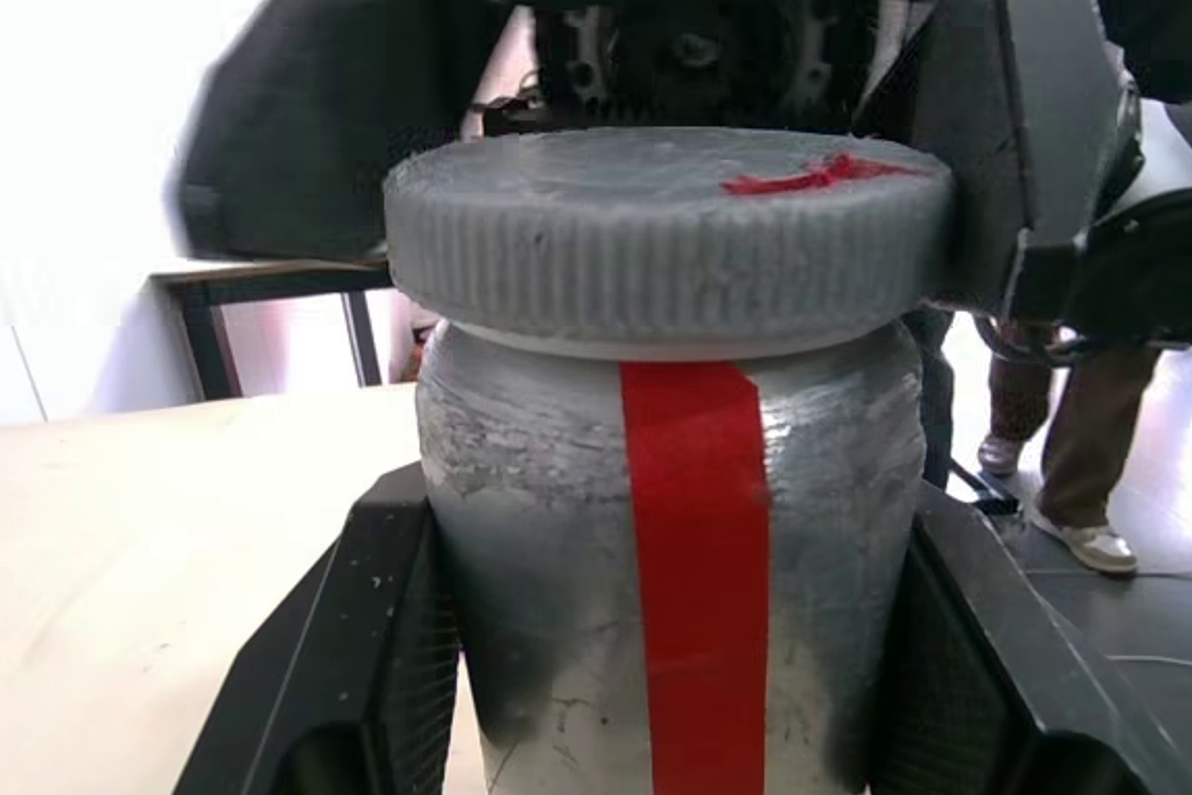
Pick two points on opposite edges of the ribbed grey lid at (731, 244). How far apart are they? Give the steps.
Physical size ≈ 4.3 cm
Edges: (389, 244), (939, 244)
Size in pixels = 939 − 389 = 550 px
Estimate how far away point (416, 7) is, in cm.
9.7
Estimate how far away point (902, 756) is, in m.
0.073
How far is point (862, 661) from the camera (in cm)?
7.1
